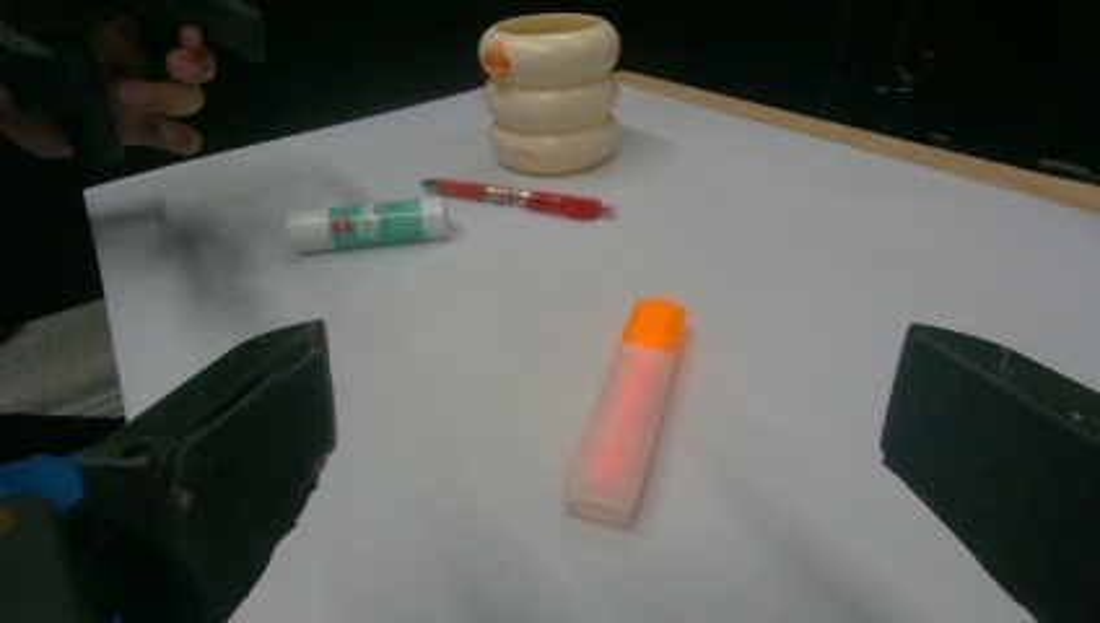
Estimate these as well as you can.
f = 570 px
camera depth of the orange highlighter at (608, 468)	195 mm
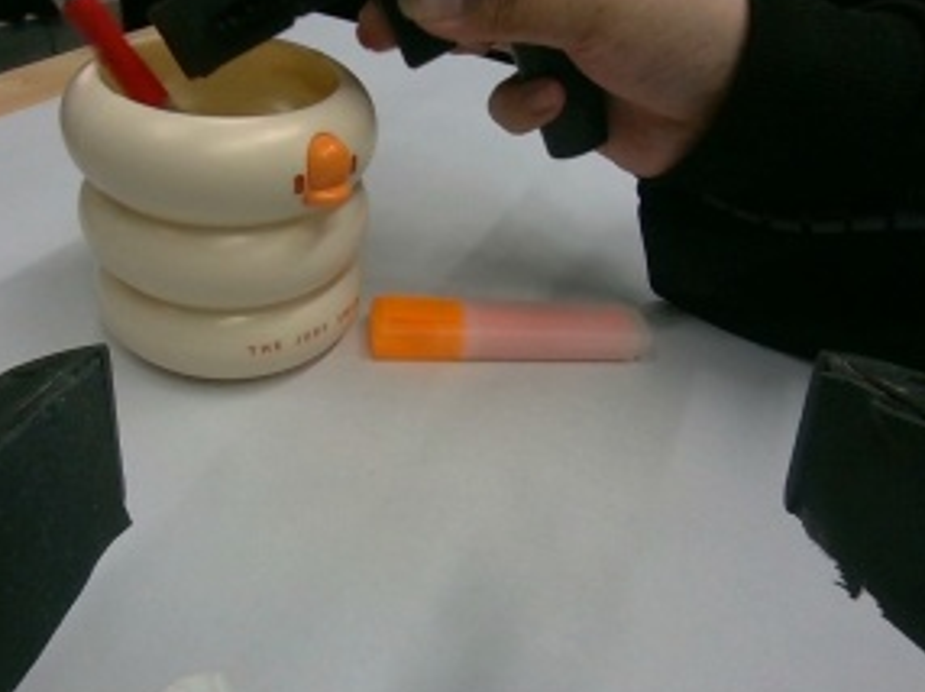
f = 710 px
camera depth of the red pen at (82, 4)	208 mm
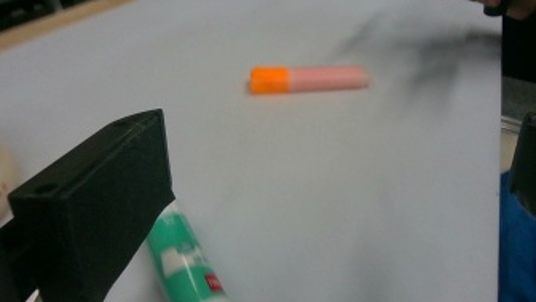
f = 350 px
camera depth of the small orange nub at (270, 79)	323 mm
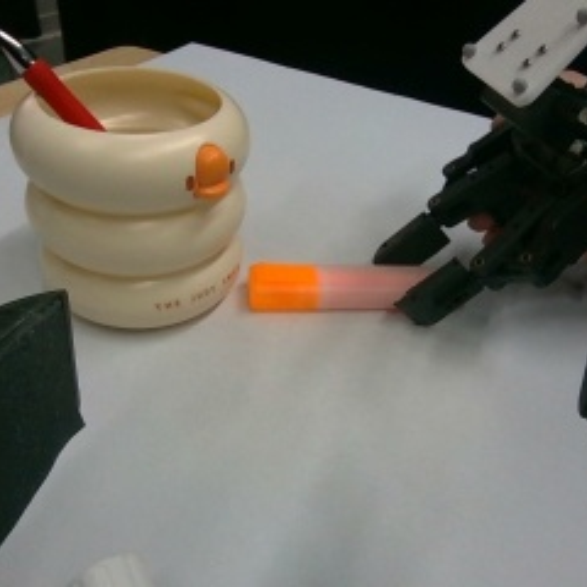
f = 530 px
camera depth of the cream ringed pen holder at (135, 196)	208 mm
